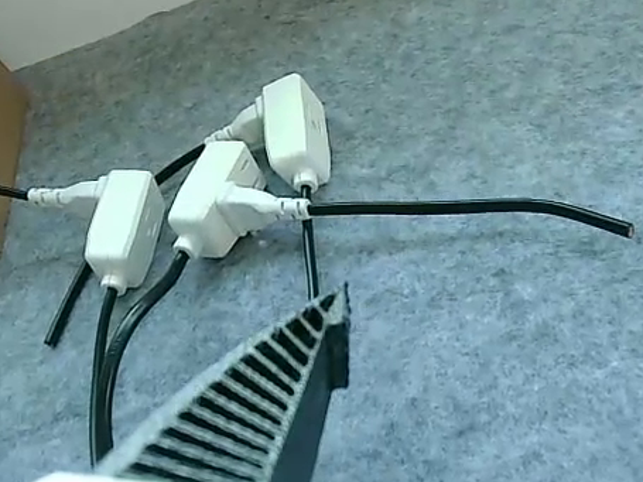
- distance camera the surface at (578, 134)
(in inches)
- Around 10.1 in
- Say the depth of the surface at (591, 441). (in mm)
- Around 187 mm
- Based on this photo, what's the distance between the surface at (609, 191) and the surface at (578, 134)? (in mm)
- Around 33 mm
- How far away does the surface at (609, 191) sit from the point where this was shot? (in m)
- Around 0.235 m
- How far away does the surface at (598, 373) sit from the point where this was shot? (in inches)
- Around 7.8 in
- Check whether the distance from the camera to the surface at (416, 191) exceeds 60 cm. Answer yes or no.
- No
